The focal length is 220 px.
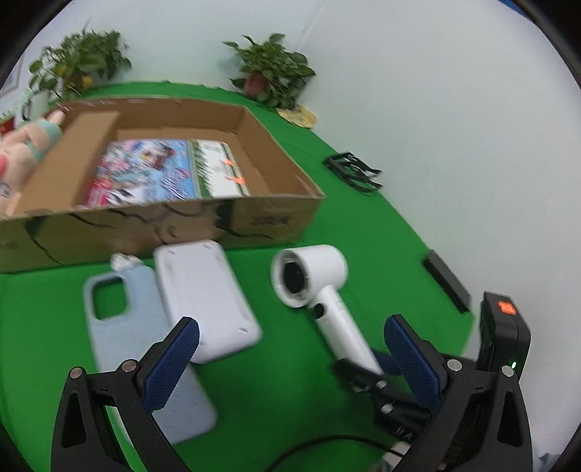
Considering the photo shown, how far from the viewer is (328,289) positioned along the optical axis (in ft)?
0.703

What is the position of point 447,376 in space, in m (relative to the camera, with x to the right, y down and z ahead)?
(0.054, 0.043, 0.055)

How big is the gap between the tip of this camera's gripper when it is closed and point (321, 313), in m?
0.089

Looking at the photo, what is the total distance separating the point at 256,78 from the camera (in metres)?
0.810

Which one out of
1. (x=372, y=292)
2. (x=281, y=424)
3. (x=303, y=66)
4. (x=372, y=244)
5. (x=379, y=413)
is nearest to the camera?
(x=379, y=413)

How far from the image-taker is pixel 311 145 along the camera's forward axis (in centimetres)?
65.8

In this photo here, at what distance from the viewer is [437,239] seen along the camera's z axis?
0.500 metres

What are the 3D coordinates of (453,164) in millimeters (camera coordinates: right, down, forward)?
(415, -225, 430)

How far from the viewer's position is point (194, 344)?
0.095m

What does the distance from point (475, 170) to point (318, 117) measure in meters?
0.657

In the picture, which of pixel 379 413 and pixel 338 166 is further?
pixel 338 166

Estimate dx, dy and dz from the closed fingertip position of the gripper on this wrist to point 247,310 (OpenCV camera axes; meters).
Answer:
(-0.035, 0.013, 0.046)

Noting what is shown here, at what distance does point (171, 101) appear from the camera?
32.4cm

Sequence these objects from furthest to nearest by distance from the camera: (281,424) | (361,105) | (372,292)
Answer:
(361,105) > (372,292) > (281,424)

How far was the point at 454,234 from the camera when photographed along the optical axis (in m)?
0.458

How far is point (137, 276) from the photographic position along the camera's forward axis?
15.9 cm

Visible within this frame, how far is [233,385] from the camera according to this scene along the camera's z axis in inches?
5.95

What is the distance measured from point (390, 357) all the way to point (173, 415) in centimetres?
19.3

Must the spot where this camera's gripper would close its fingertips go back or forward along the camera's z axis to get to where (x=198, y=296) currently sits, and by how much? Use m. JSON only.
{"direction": "forward", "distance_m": 0.035}

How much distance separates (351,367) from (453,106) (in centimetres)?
65.3

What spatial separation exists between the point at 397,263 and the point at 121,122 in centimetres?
61.6

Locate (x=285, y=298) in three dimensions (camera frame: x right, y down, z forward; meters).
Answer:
(-0.006, 0.048, 0.227)

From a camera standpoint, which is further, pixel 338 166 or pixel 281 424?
pixel 338 166

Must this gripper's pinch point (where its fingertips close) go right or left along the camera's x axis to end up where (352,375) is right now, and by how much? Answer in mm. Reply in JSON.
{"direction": "right", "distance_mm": 55}

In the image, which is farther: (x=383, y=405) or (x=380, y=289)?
(x=380, y=289)

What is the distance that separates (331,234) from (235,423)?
290mm

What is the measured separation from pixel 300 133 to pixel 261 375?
785mm
